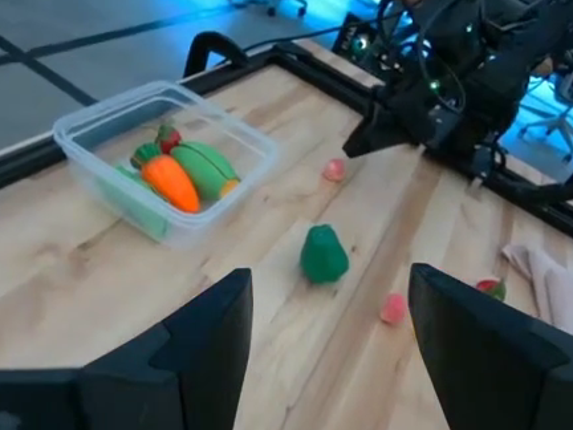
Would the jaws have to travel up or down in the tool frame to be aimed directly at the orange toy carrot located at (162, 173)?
down
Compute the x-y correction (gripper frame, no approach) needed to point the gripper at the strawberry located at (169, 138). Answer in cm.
left by 14.6 centimeters, down by 3.4 centimeters
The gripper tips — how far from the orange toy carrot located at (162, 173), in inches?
13.8 inches
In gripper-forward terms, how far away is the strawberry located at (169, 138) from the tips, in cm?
38.3 centimeters
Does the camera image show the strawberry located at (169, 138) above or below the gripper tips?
above
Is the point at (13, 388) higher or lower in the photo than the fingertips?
lower
